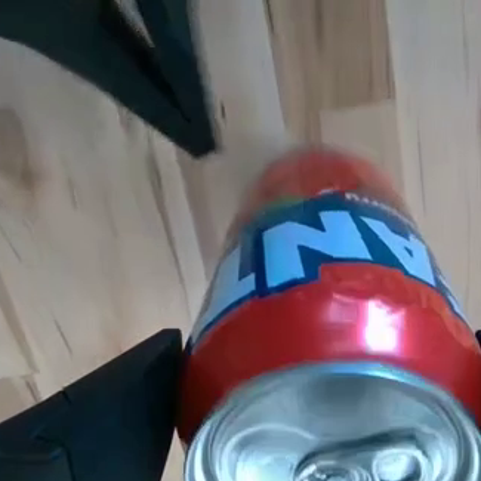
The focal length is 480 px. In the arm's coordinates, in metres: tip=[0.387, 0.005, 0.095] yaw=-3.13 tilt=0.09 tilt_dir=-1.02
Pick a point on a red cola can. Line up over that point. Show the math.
Red cola can: at (333, 421)
Spot straight below the gripper: (341, 349)
Offset right in the image ≈ -0.003 m
Offset up in the image ≈ 0.000 m
Image right, in the arm's axes = (cos(yaw), sin(yaw)) = (cos(-3.13), sin(-3.13)) = (-1.000, -0.012)
Image up, in the arm's axes = (-sin(yaw), cos(yaw)) = (0.012, -1.000)
Move = offset right × image right + offset up × image up = -0.003 × (-1.000, -0.012) + 0.000 × (0.012, -1.000) = (0.003, 0.000) m
Target = tip + move = (0.387, 0.005) + (0.003, 0.000) = (0.390, 0.005) m
Length of the move = √(0.003² + 0.000²) = 0.003 m
Lined up before moving (within 0.02 m)? 0.003 < 0.02, so yes
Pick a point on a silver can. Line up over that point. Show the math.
Silver can: at (339, 449)
Spot straight below the gripper: (341, 349)
Offset right in the image ≈ -0.002 m
Offset up in the image ≈ -0.005 m
Image right, in the arm's axes = (cos(yaw), sin(yaw)) = (cos(-3.13), sin(-3.13)) = (-1.000, -0.012)
Image up, in the arm's axes = (-sin(yaw), cos(yaw)) = (0.012, -1.000)
Move = offset right × image right + offset up × image up = -0.002 × (-1.000, -0.012) + (-0.005) × (0.012, -1.000) = (0.002, 0.005) m
Target = tip + move = (0.387, 0.005) + (0.002, 0.005) = (0.389, 0.010) m
Length of the move = √(0.002² + 0.005²) = 0.005 m
Lined up before moving (within 0.02 m)? 0.005 < 0.02, so yes
